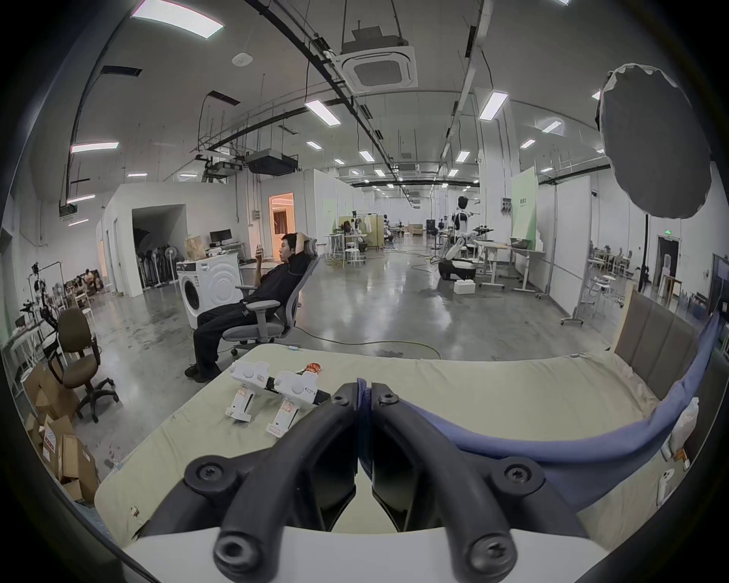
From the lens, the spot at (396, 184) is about 6.29 meters away.
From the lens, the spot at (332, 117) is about 3.37 meters away.
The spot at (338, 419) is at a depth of 0.07 meters.
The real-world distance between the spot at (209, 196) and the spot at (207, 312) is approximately 6.19 meters.
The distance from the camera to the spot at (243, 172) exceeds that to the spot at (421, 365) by 4.84 meters.
